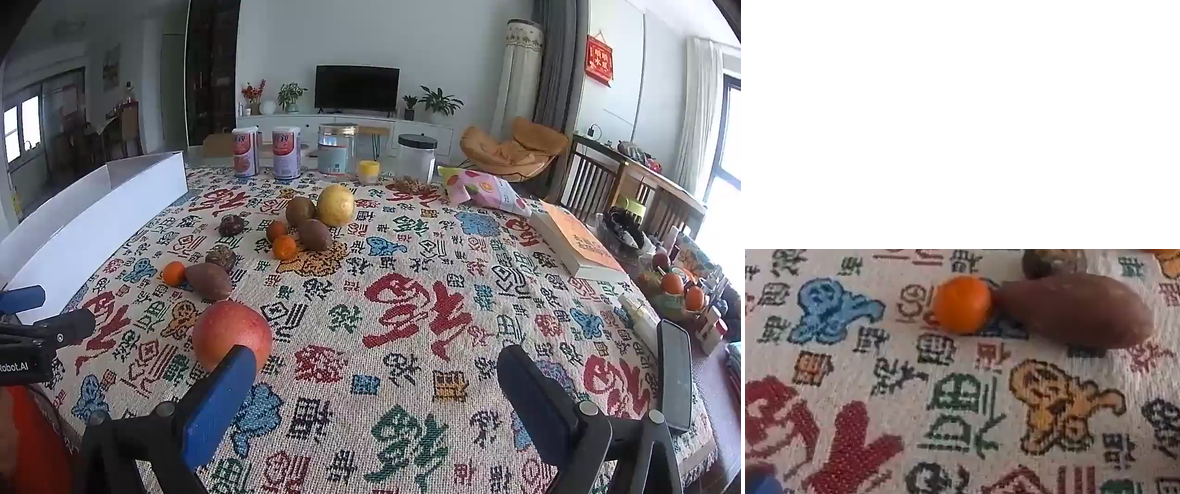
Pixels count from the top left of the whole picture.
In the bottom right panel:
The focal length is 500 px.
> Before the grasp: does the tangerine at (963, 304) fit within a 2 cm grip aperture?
No.
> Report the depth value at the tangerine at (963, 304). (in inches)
10.8 in.
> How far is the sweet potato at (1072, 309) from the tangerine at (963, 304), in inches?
2.4 in.
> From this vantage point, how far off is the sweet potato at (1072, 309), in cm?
26.0 cm.
